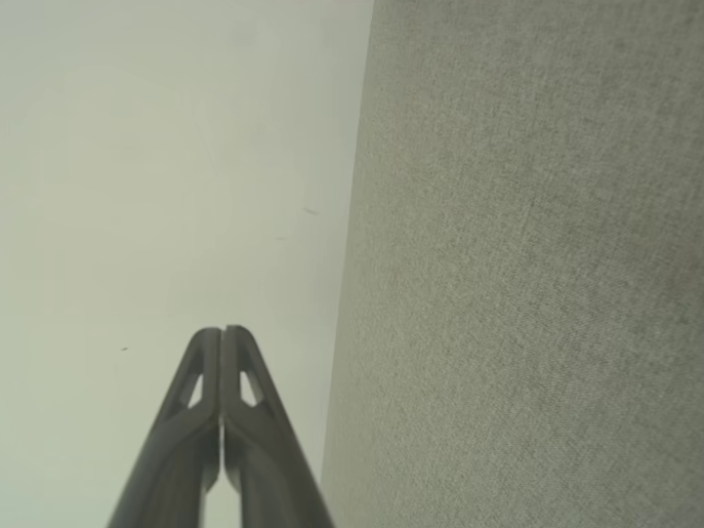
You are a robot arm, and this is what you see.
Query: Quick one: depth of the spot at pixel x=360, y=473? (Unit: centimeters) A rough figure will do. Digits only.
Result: 39
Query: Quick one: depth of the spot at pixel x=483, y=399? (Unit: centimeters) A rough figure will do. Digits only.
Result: 23
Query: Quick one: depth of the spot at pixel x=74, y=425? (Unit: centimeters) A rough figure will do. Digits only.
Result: 63
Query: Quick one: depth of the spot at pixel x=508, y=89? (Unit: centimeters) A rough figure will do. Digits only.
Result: 23
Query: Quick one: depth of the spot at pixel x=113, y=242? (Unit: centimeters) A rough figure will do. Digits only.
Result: 56
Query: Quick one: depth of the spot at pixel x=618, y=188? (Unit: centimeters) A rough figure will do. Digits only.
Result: 18
